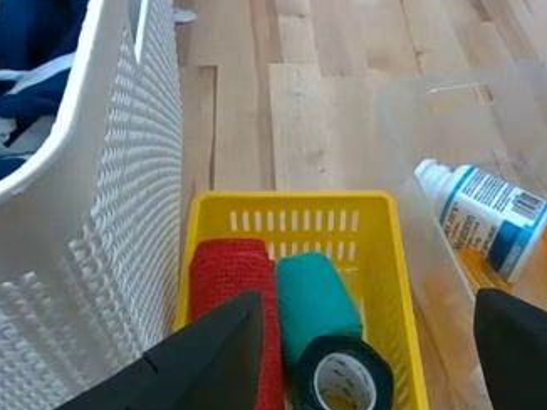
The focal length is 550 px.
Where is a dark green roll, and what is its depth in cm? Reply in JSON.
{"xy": [343, 377], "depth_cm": 26.0}
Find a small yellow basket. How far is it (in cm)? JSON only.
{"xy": [339, 224], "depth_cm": 33.1}
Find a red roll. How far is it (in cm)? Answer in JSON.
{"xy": [230, 268], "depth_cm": 26.8}
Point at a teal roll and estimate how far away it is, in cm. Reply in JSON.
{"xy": [316, 308], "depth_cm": 28.1}
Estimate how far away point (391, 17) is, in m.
0.549
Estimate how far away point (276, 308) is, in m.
0.272
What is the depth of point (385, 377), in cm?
25.0
